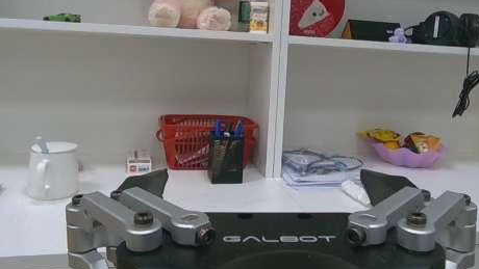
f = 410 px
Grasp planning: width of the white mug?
9.1 centimetres
